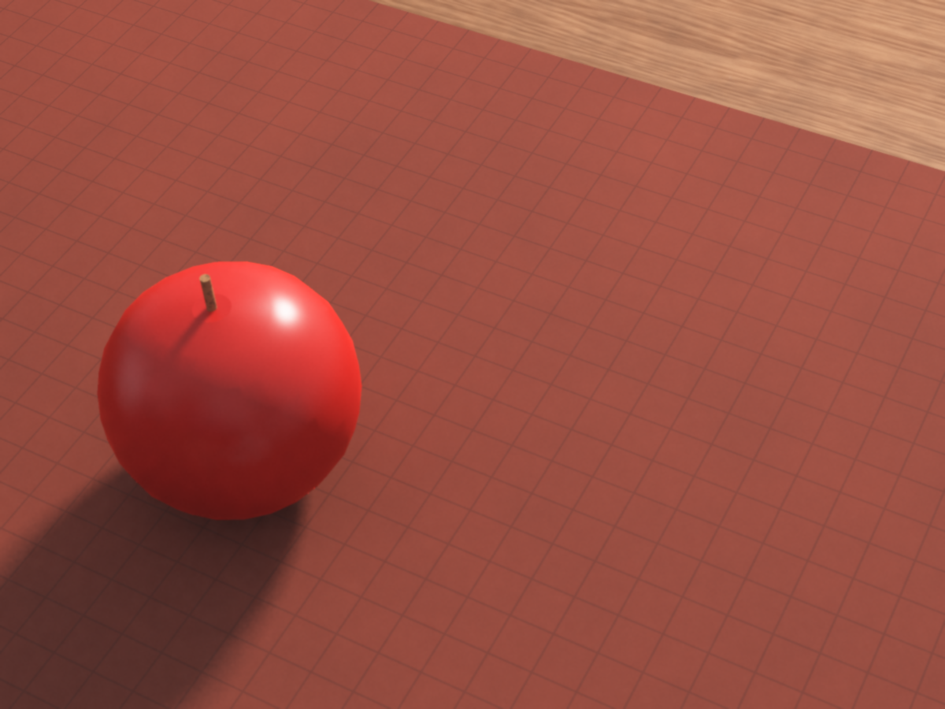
### How far back from the lens is pixel <179, 373>?
[a] 37.8 cm
[b] 23.6 cm
[c] 60.5 cm
[a]

### Looking at this photo, is pixel <193, 304> farther from the camera than pixel <878, 328>?
[a] Yes
[b] No
[b]

### Looking at this photo, what's the depth of pixel <742, 102>?
[a] 118.7 cm
[b] 174.2 cm
[b]

### distance from camera to pixel <286, 220>?
[a] 49.1 cm
[b] 74.1 cm
[a]

### I'd like the distance from the camera to pixel <155, 391>.
[a] 37.9 cm
[b] 134.4 cm
[c] 71.4 cm
[a]

### How far away does pixel <282, 404> sit from the point where this was shot?
[a] 38.0 cm
[b] 106.6 cm
[c] 22.7 cm
[d] 63.7 cm
[a]

### Roughly how far is pixel <878, 328> from pixel <286, 220> in the actual scene?
[a] 38.2 cm
[b] 25.9 cm
[c] 17.6 cm
[d] 56.2 cm
[c]

